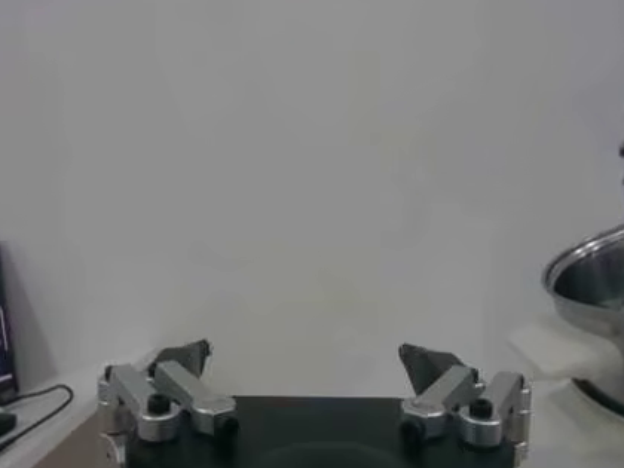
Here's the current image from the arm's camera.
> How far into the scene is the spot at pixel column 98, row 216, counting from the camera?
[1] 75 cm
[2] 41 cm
[1] 75 cm
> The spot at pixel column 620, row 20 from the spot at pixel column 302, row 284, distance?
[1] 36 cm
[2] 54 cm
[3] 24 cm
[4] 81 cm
[2] 54 cm
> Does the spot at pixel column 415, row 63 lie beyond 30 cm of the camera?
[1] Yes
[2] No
[1] Yes
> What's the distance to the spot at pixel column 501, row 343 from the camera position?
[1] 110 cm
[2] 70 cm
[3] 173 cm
[2] 70 cm
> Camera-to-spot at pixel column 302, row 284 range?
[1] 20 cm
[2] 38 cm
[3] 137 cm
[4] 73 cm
[4] 73 cm
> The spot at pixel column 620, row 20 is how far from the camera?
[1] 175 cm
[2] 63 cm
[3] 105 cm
[2] 63 cm
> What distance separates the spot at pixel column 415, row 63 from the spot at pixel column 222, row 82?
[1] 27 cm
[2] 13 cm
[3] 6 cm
[1] 27 cm
